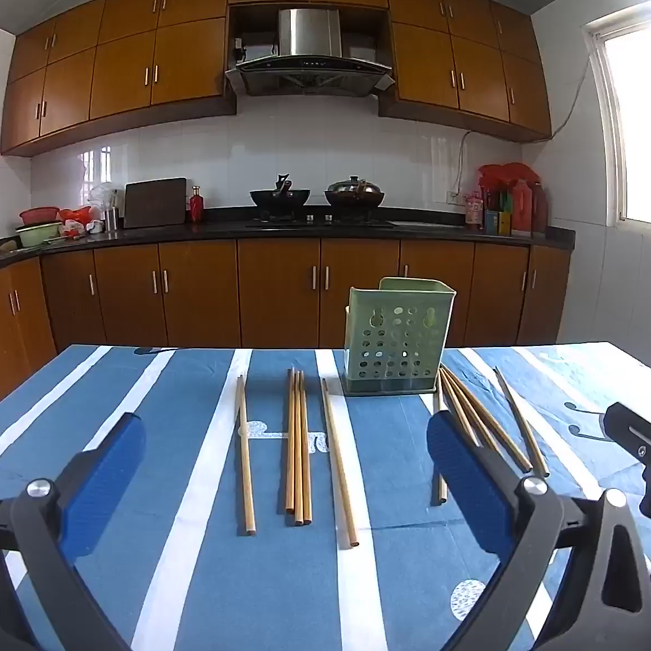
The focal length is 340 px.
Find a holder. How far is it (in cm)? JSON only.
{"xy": [394, 343], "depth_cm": 39.5}
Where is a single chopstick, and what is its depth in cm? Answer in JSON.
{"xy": [245, 456], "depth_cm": 30.5}
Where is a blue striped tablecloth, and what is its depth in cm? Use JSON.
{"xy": [190, 587], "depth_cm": 17.2}
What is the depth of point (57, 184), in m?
1.856
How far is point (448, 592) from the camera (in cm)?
15.7
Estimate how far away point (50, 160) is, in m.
1.797
